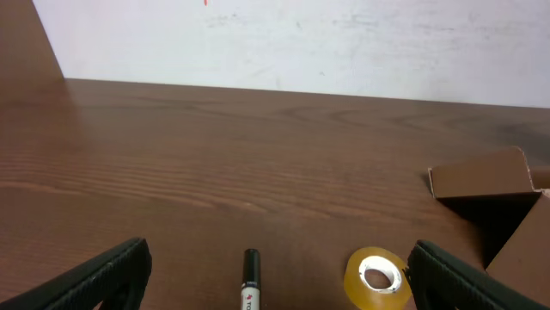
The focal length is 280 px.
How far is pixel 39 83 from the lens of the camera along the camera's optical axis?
60.0cm

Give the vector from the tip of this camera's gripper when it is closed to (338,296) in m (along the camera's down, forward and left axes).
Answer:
(0.088, 0.145, -0.054)

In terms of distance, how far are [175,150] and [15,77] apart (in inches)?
16.61

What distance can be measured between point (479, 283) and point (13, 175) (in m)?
0.492

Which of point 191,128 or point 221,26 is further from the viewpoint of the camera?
point 221,26

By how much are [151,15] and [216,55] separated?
0.144 meters

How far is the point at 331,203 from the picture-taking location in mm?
333

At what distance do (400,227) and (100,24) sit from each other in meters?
0.669

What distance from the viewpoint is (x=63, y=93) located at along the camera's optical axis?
22.87 inches

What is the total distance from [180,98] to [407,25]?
0.453 metres

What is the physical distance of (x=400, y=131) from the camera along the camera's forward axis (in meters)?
0.475

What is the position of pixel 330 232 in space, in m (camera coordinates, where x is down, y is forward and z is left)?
(0.081, 0.297, -0.057)

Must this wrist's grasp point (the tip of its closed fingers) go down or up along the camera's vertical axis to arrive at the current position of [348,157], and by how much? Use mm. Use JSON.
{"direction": "up", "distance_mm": 32}

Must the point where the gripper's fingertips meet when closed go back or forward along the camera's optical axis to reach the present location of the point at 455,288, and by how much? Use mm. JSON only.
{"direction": "back", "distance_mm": 24}

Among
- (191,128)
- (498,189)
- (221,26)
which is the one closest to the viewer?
(498,189)

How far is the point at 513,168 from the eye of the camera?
23.0 centimetres

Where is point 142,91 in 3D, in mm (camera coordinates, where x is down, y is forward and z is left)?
(-137, 593, 288)

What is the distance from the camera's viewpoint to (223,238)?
28.8cm

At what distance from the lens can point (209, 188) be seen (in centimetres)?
35.0

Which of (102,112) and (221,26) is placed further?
(221,26)

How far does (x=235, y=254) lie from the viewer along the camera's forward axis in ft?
0.895

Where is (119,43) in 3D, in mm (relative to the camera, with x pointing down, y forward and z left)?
(-240, 591, 338)

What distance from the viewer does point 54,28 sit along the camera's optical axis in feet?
1.938

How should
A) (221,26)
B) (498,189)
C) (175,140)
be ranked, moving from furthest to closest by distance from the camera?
(221,26) > (175,140) > (498,189)

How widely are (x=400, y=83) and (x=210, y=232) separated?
0.473 metres

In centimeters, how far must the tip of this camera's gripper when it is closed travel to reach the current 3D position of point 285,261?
18.5
